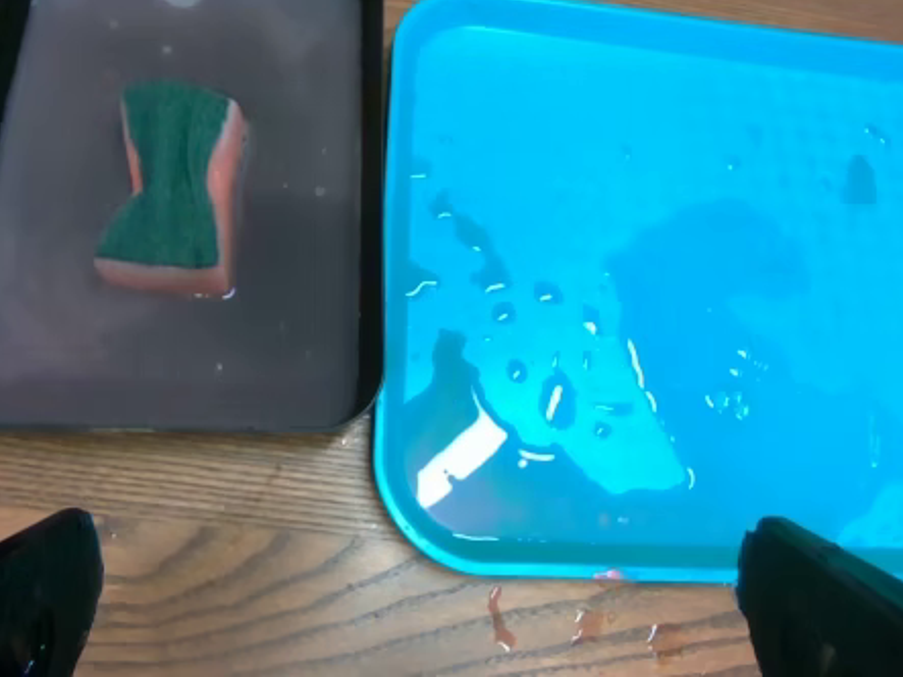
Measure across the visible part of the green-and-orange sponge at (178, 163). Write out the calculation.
Physical size ≈ 9.4 cm
Opposite edges: (161, 290), (189, 84)
Apparent size = sqrt((189 - 161)^2 + (290 - 84)^2) = 208 px
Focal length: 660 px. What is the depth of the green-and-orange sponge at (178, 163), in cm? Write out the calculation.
Distance from the camera = focal length * physical size / apparent size = 660 * 9.4 / 208 = 29.8 cm
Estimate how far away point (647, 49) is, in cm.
38.4
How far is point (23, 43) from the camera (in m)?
0.32
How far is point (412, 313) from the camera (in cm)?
30.7
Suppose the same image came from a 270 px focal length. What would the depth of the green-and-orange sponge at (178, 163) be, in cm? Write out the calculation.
Distance from the camera = focal length * physical size / apparent size = 270 * 9.4 / 208 = 12.2 cm
